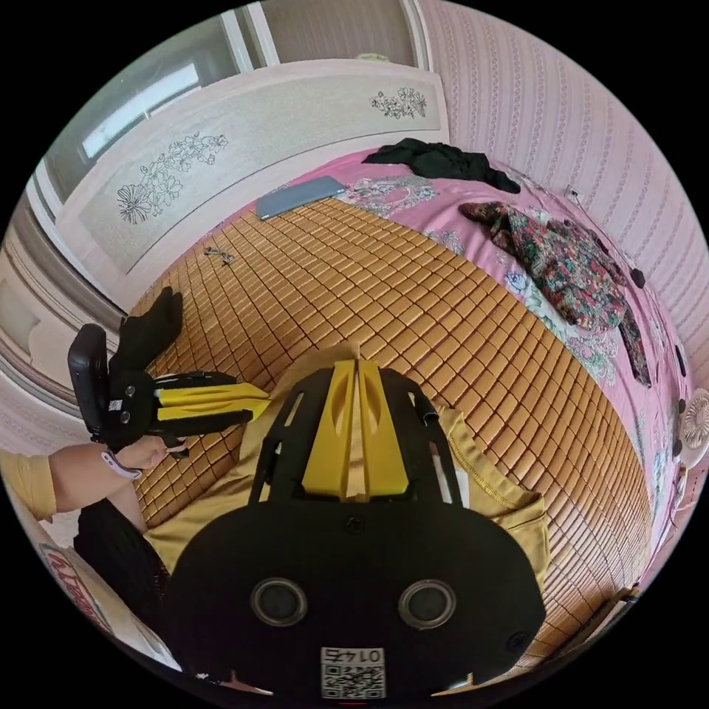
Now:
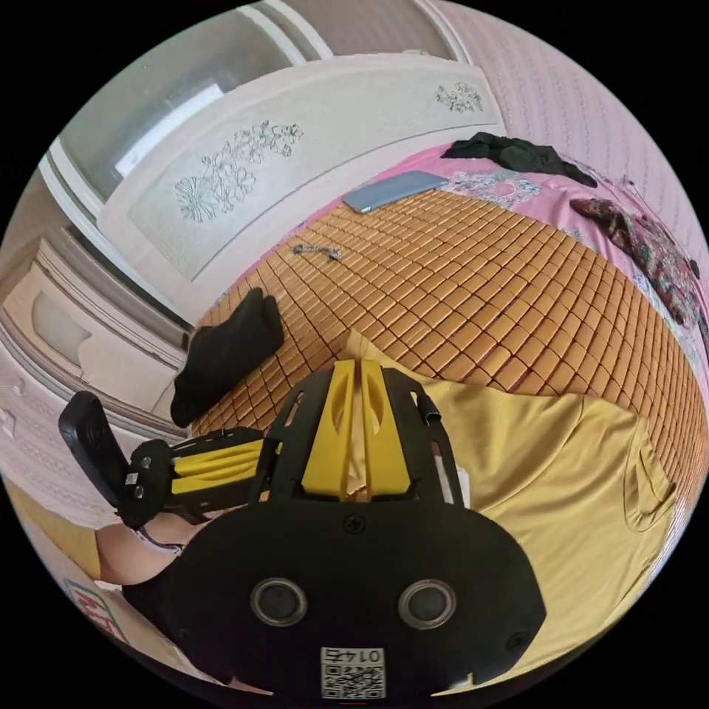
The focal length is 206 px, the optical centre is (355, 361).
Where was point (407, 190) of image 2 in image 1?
[307, 198]
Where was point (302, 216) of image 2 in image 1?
[220, 218]
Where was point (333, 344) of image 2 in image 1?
[207, 334]
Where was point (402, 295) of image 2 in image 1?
[256, 297]
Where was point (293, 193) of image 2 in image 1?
[213, 197]
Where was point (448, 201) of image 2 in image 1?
[333, 210]
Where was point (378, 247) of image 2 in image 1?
[258, 255]
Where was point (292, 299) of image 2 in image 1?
[192, 297]
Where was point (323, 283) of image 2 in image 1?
[214, 284]
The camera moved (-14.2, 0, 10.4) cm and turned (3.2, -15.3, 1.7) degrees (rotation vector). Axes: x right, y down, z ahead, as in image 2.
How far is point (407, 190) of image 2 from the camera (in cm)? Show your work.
Same point in image 1: (307, 198)
Lens distortion: too large to triangulate
Depth ≈ 38.1 cm
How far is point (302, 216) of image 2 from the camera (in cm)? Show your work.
Same point in image 1: (220, 218)
Lens distortion: too large to triangulate
Depth ≈ 48.3 cm
